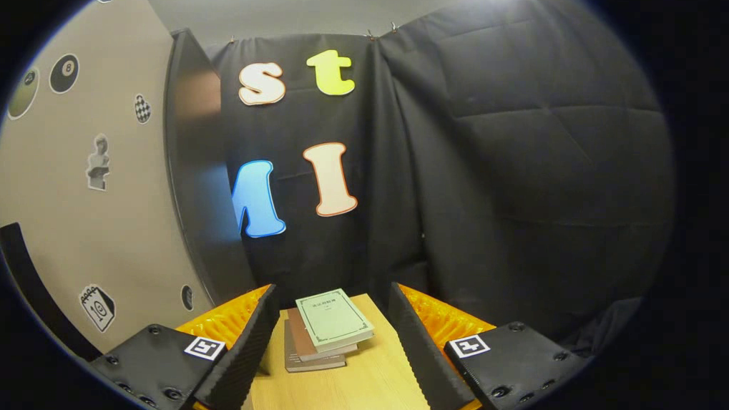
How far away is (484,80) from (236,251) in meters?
0.92

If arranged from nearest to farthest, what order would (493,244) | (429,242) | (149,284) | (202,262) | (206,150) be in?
1. (149,284)
2. (202,262)
3. (206,150)
4. (493,244)
5. (429,242)

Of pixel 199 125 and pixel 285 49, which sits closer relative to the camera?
pixel 199 125

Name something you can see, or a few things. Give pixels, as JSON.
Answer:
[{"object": "table", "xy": [338, 397]}, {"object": "cabinet door", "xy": [88, 204]}]

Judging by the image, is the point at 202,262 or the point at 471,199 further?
the point at 471,199

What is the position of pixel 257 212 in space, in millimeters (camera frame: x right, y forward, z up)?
(-371, 738, -34)

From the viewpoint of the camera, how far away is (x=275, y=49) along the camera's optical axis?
2.297 feet

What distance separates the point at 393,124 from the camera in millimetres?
846

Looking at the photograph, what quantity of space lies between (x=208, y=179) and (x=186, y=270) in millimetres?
230

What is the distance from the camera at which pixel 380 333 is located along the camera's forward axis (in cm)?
63.0

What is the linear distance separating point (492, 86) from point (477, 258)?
611mm

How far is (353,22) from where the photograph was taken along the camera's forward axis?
0.84 metres

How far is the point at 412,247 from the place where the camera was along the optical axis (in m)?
0.88

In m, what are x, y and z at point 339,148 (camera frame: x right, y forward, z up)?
(-0.093, 0.852, 0.246)

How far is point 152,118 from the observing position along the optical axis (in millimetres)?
190

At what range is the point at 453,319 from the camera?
0.10 meters

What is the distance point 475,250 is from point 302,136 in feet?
2.51

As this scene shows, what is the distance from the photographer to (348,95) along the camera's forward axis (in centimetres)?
85.7
